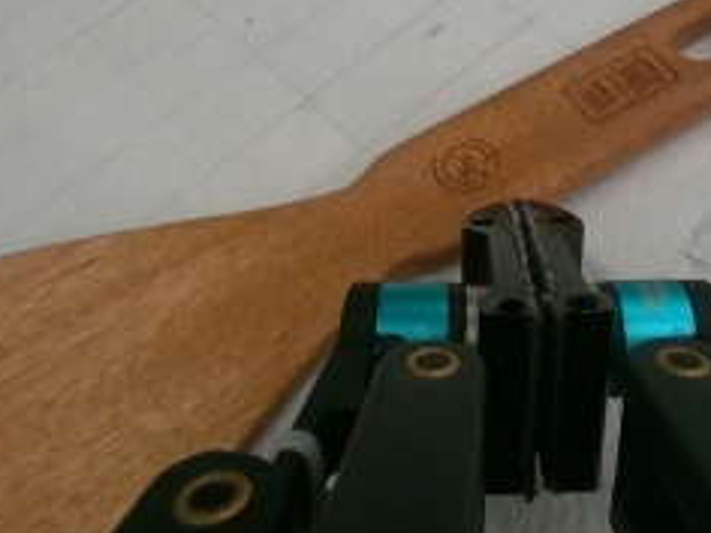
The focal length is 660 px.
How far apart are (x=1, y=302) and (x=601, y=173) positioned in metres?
0.10

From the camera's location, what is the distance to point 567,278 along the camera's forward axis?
0.235ft

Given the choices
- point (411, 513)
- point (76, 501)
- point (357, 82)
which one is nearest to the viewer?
point (411, 513)

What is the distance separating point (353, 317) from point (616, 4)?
10.3 centimetres

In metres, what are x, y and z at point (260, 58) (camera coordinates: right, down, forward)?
(-0.021, -0.046, 0.148)

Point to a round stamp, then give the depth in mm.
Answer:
(465, 161), 104 mm

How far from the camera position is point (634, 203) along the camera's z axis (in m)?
0.11

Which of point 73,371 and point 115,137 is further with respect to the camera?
point 115,137

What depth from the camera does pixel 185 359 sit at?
0.10 metres

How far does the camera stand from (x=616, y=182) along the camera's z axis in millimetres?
115

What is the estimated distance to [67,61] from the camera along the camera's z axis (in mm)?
160

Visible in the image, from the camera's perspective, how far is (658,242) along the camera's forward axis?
108 millimetres

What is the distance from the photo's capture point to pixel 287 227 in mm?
107

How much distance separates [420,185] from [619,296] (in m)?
0.04

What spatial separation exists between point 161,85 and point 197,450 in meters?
0.09

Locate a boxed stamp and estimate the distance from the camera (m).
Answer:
[622,79], 0.108 m

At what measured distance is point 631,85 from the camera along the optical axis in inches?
4.27

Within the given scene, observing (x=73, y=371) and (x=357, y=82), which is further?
(x=357, y=82)

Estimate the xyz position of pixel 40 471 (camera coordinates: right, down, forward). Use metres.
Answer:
(-0.043, 0.028, 0.099)
